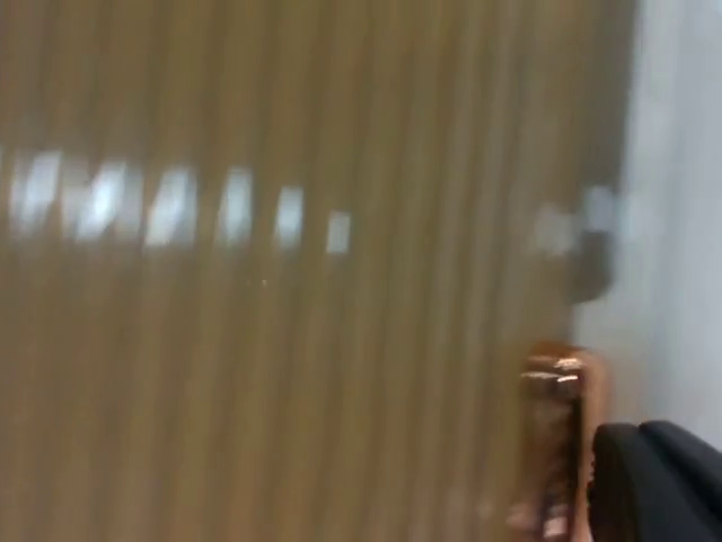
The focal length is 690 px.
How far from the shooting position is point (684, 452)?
0.104 metres

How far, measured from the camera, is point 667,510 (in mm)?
88

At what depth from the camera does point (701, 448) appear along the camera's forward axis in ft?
0.350

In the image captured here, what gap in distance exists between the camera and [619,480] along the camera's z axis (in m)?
0.102

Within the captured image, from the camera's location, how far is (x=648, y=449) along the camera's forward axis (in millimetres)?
105

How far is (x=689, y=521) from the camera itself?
86mm

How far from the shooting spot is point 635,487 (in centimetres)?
9.5

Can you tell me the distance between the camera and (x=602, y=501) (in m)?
0.113
